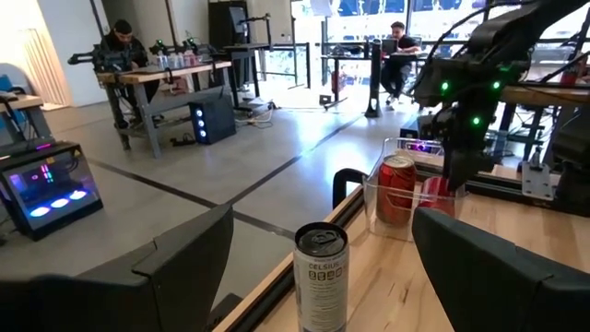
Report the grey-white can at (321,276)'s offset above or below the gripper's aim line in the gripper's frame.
Down: 140 millimetres.

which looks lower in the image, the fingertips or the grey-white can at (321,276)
The grey-white can at (321,276).

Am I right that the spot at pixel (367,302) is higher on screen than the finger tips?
No.

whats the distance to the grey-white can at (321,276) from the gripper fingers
Around 197 millimetres.

